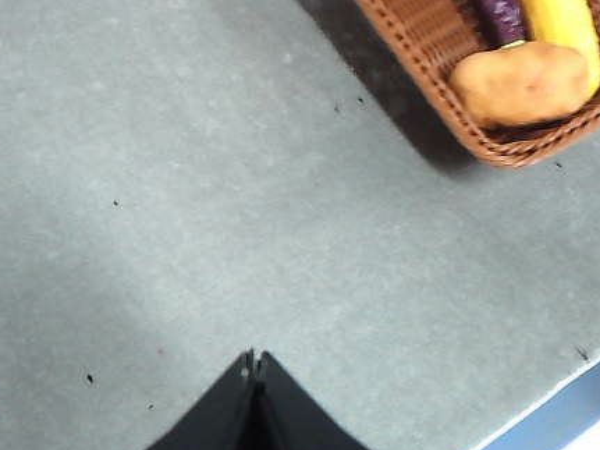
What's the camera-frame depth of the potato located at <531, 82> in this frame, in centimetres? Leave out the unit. 40.8
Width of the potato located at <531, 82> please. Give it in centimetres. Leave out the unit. 5.4
